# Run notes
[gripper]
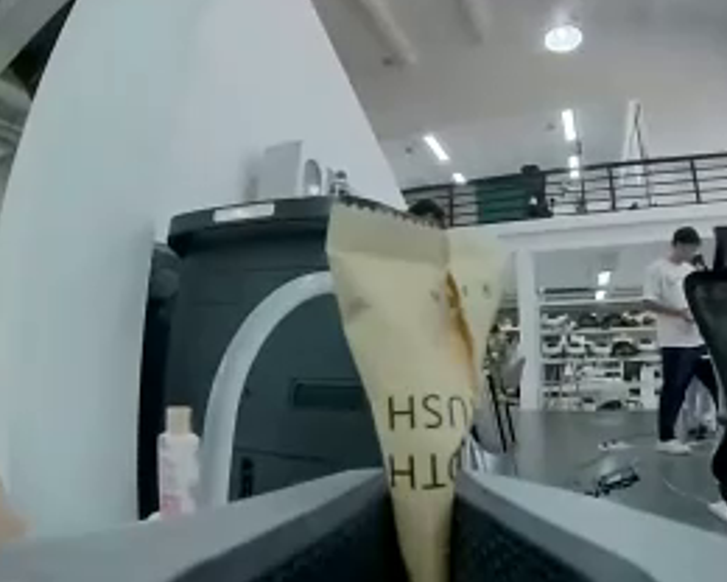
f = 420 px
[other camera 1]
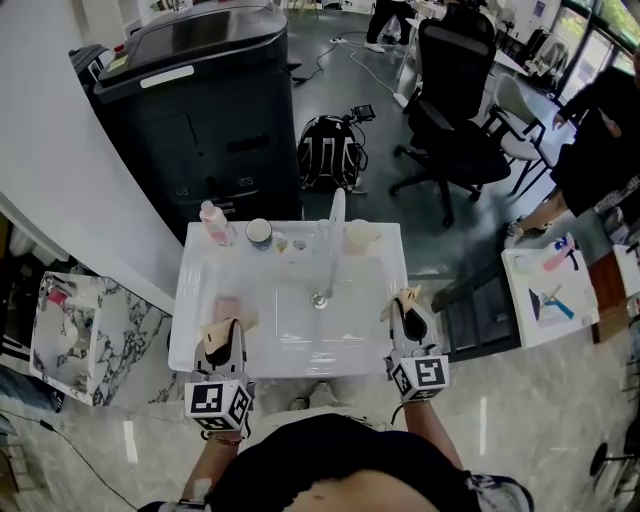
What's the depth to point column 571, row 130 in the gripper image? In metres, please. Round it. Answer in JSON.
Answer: {"estimate_m": 5.5}
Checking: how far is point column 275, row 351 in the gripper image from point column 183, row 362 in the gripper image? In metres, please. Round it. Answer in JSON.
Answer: {"estimate_m": 0.2}
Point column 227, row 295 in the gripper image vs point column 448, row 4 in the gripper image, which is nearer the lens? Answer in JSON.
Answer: {"estimate": "point column 227, row 295 in the gripper image"}
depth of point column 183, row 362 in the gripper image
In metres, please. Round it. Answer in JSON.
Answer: {"estimate_m": 0.8}
